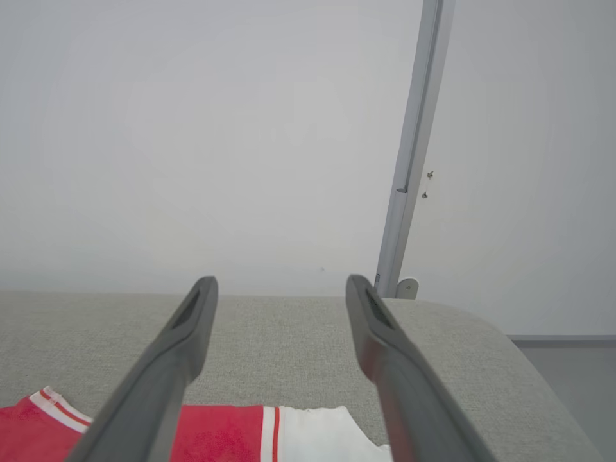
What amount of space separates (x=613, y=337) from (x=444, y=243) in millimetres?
582

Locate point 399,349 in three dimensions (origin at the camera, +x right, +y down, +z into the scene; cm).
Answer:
(2.2, 2.9, 8.1)

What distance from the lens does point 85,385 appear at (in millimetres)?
278

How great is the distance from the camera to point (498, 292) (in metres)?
0.752

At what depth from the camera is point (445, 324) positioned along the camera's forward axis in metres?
0.434

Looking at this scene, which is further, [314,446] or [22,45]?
[22,45]

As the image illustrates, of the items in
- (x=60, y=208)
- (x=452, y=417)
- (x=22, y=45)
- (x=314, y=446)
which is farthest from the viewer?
(x=60, y=208)

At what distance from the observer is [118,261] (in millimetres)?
551

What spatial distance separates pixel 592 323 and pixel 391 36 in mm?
850

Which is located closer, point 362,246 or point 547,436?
point 547,436

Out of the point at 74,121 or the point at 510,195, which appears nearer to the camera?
the point at 74,121

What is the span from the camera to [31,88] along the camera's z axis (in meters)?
0.417

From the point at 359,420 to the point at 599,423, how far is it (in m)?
0.832

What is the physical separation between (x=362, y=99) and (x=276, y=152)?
14.9 centimetres

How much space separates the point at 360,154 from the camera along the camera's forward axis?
0.515 metres

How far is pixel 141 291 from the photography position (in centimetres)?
58.1

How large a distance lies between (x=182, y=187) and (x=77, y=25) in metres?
0.261

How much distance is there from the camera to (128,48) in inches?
16.35

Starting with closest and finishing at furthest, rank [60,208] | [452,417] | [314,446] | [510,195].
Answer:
[452,417]
[314,446]
[60,208]
[510,195]

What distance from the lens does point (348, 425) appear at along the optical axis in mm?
278

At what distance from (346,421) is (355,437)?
1.3 centimetres

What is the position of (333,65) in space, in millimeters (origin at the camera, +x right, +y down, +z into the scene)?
(37, -235, 459)

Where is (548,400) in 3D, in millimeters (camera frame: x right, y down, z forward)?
(243, 172, 341)
